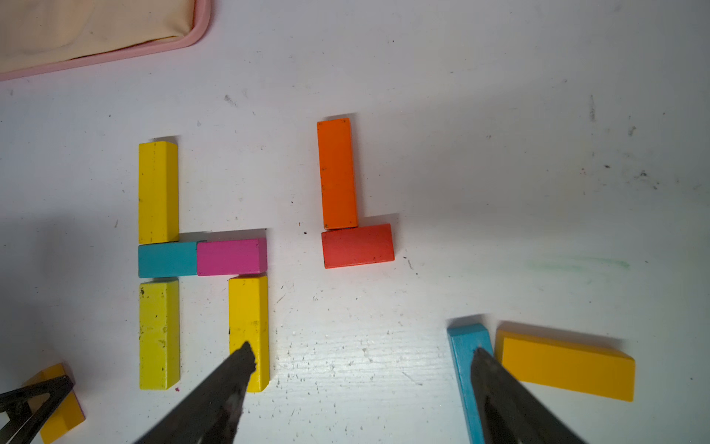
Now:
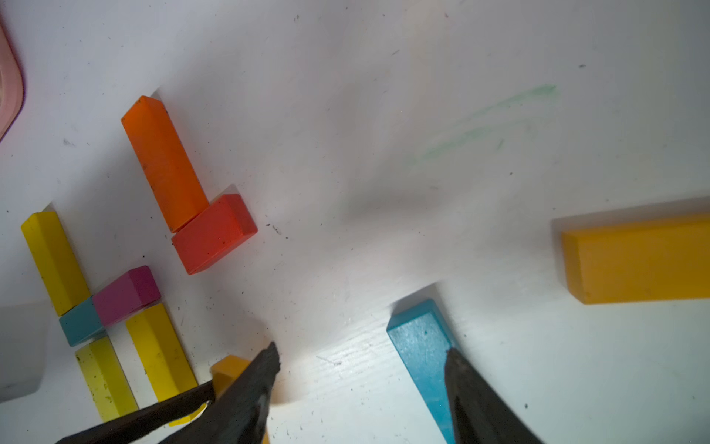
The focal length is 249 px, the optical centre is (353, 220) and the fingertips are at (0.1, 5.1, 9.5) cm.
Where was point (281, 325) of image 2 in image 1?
[381, 337]
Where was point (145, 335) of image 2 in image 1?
[248, 300]
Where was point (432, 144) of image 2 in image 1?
[547, 261]
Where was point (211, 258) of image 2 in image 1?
[353, 264]
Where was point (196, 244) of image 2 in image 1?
[345, 248]
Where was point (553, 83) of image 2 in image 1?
[630, 263]
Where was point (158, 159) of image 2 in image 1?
[340, 169]
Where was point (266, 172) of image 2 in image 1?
[420, 220]
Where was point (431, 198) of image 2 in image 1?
[533, 293]
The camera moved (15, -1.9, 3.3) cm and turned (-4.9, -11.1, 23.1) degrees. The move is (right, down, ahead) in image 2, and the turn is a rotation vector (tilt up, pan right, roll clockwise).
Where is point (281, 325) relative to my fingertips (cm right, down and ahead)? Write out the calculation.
Same point in image 1: (381, 337)
Lens distortion: small
Without the rotation = (381, 337) rotated by (4.9, 11.1, -23.1) degrees = (470, 288)
Parallax in x = 470 - 281 = 189 px
Pixels from centre = 470 - 353 = 117 px
Depth = (focal length × move right - pixels from centre × move ahead) / parallax = (249 × 15 - 117 × 3.3) / 189 = (3735 - 386.1) / 189 = 3348.9 / 189 = 17.7 cm
Right of the camera ≈ -5.2 cm
Down from the camera ≈ 6.9 cm
Offset = (right, down, depth) - fingertips = (-5.2, 6.9, 17.7) - (0.1, 5.1, 9.5) = (-5.3, 1.8, 8.2) cm
Would the fingertips close on that exact spot? no
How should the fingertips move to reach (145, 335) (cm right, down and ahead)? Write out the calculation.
Same point in image 1: (248, 300)
Lens distortion: small
Without the rotation = (248, 300) rotated by (4.9, 11.1, -23.1) degrees = (334, 297)
Parallax in x = 334 - 145 = 189 px
Pixels from centre = 334 - 353 = -19 px
Depth = (focal length × move right - pixels from centre × move ahead) / parallax = (249 × 15 - (-19) × 3.3) / 189 = (3735 - (-62.7)) / 189 = 3797.7 / 189 = 20.1 cm
Right of the camera ≈ -16.9 cm
Down from the camera ≈ 8.7 cm
Offset = (right, down, depth) - fingertips = (-16.9, 8.7, 20.1) - (0.1, 5.1, 9.5) = (-17.0, 3.6, 10.6) cm
Would the fingertips close on that exact spot? no
